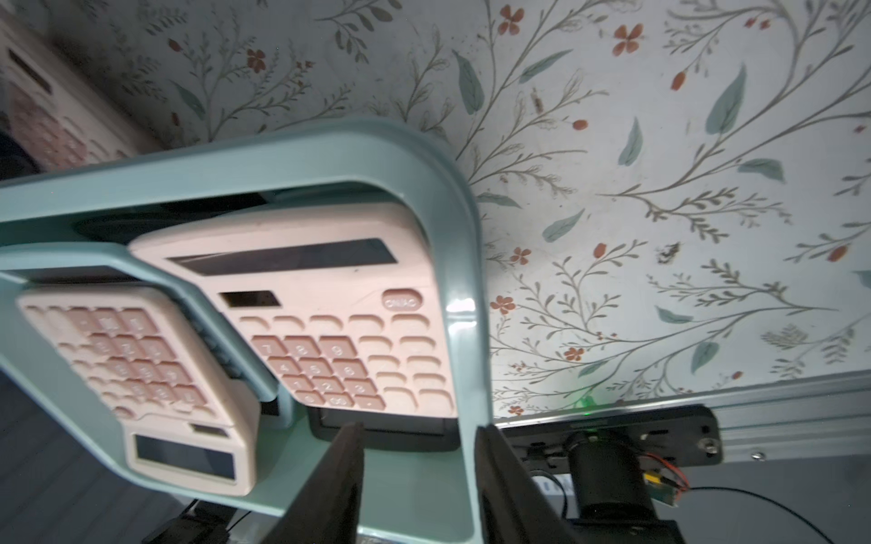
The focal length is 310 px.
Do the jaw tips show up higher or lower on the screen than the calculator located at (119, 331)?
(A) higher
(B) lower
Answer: B
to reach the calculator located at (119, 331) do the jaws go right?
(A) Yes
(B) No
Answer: B
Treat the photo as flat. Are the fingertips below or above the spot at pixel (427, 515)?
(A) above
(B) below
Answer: A
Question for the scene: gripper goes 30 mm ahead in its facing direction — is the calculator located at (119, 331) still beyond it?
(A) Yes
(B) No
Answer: A
